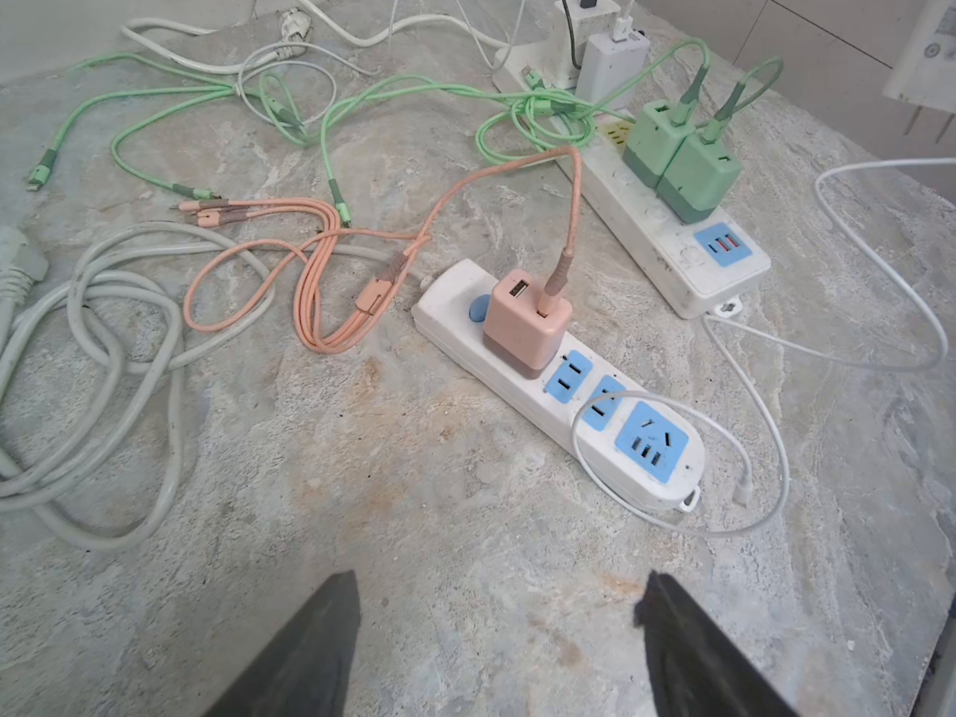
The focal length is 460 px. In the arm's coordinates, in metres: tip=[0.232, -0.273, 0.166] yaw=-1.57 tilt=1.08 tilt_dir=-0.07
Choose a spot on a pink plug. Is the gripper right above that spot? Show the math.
Pink plug: pixel (525, 327)
Going straight down, the gripper lands at: (461, 633)
Gap right in the picture ~ 0.025 m
Gap up in the picture ~ 0.128 m
Picture right, in the arm's axes = (cos(yaw), sin(yaw)) = (cos(-1.57), sin(-1.57)) = (0.001, -1.000)
Picture up, in the arm's axes = (-sin(yaw), cos(yaw)) = (1.000, 0.001)
Move = gap right * picture right + gap up * picture up = 0.025 * (0.001, -1.000) + 0.128 * (1.000, 0.001) = (0.128, -0.025) m
Goal = tip + move = (0.232, -0.273) + (0.128, -0.025) = (0.360, -0.298) m
Distance to move = sqrt(0.128**2 + (-0.025)**2) = 0.130 m
Lined up (within 0.02 m)? 0.130 >= 0.02, so no
